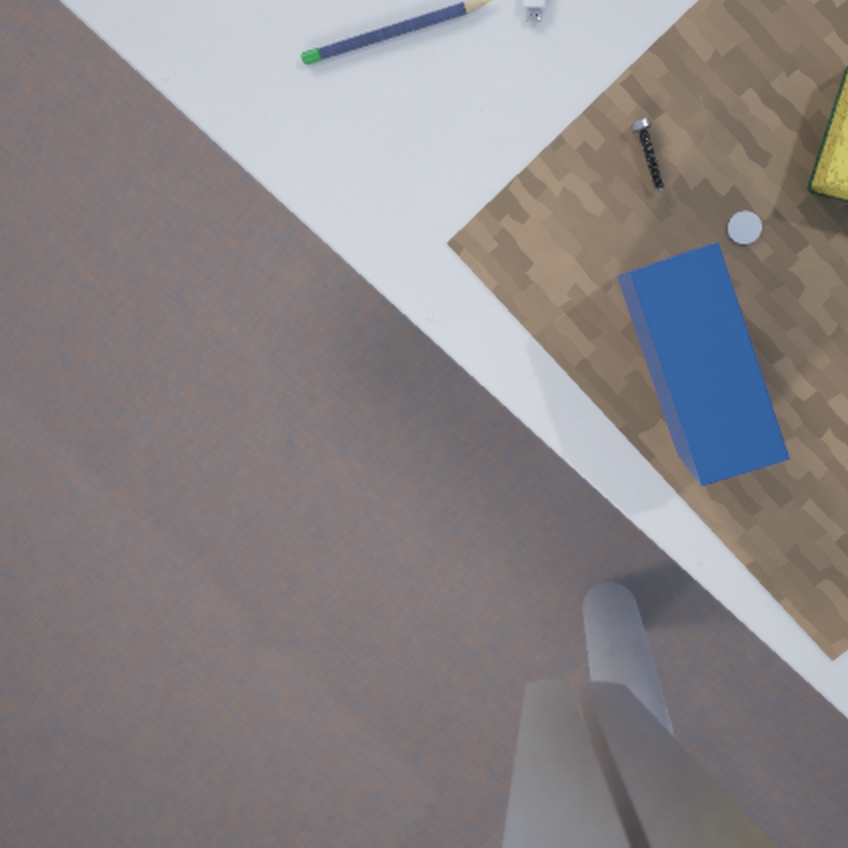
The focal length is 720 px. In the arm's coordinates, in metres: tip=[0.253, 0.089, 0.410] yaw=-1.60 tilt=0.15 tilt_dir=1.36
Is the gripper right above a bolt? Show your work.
Bolt: pixel (649, 151)
Where the gripper would land: (553, 400)
Offset right in the image ≈ 0.047 m
Offset up in the image ≈ 0.145 m
Image right, in the arm's axes = (cos(yaw), sin(yaw)) = (cos(-1.60), sin(-1.60)) = (-0.029, -1.000)
Image up, in the arm's axes = (-sin(yaw), cos(yaw)) = (1.000, -0.029)
Move = offset right * image right + offset up * image up = 0.047 * (-0.029, -1.000) + 0.145 * (1.000, -0.029) = (0.144, -0.051) m
Goal = tip + move = (0.253, 0.089) + (0.144, -0.051) = (0.397, 0.038) m
Distance to move = sqrt(0.144^2 + (-0.051)^2) = 0.153 m
Lined up (within 0.02 m)? 0.153 >= 0.02, so no
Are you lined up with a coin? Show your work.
Coin: pixel (745, 227)
Where the gripper would land: (553, 400)
Offset right in the image ≈ 0.103 m
Offset up in the image ≈ 0.105 m
Image right, in the arm's axes = (cos(yaw), sin(yaw)) = (cos(-1.60), sin(-1.60)) = (-0.029, -1.000)
Image up, in the arm's axes = (-sin(yaw), cos(yaw)) = (1.000, -0.029)
Move = offset right * image right + offset up * image up = 0.103 * (-0.029, -1.000) + 0.105 * (1.000, -0.029) = (0.102, -0.106) m
Goal = tip + move = (0.253, 0.089) + (0.102, -0.106) = (0.355, -0.017) m
Distance to move = sqrt(0.102^2 + (-0.106)^2) = 0.147 m
Lined up (within 0.02 m)? 0.147 >= 0.02, so no
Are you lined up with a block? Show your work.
Block: pixel (703, 365)
Where the gripper would land: (553, 400)
Offset right in the image ≈ 0.071 m
Offset up in the image ≈ 0.032 m
Image right, in the arm's axes = (cos(yaw), sin(yaw)) = (cos(-1.60), sin(-1.60)) = (-0.029, -1.000)
Image up, in the arm's axes = (-sin(yaw), cos(yaw)) = (1.000, -0.029)
Move = offset right * image right + offset up * image up = 0.071 * (-0.029, -1.000) + 0.032 * (1.000, -0.029) = (0.030, -0.072) m
Goal = tip + move = (0.253, 0.089) + (0.030, -0.072) = (0.283, 0.017) m
Distance to move = sqrt(0.030^2 + (-0.072)^2) = 0.078 m
Lined up (within 0.02 m)? 0.078 >= 0.02, so no
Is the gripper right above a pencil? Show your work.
Pencil: pixel (391, 31)
Where the gripper would land: (553, 400)
Offset right in the image ≈ -0.103 m
Offset up in the image ≈ 0.212 m
Image right, in the arm's axes = (cos(yaw), sin(yaw)) = (cos(-1.60), sin(-1.60)) = (-0.029, -1.000)
Image up, in the arm's axes = (-sin(yaw), cos(yaw)) = (1.000, -0.029)
Move = offset right * image right + offset up * image up = -0.103 * (-0.029, -1.000) + 0.212 * (1.000, -0.029) = (0.215, 0.097) m
Goal = tip + move = (0.253, 0.089) + (0.215, 0.097) = (0.468, 0.186) m
Distance to move = sqrt(0.215^2 + 0.097^2) = 0.236 m
Lined up (within 0.02 m)? 0.236 >= 0.02, so no
